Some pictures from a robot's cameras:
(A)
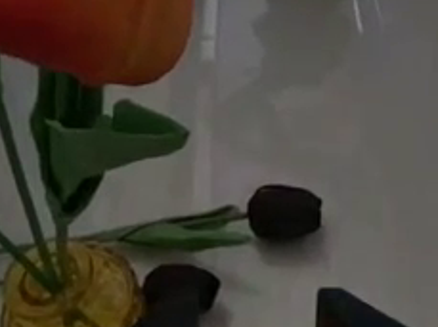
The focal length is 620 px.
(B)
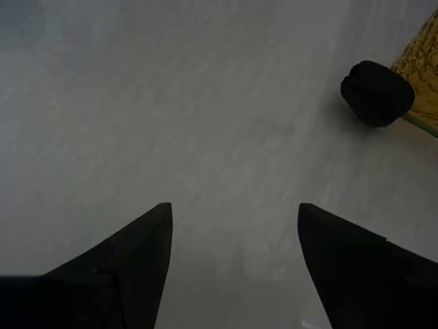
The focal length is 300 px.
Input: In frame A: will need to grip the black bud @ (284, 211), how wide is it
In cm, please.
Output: 4.4 cm
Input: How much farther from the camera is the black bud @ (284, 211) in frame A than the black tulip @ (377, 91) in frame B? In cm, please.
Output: 19.3 cm
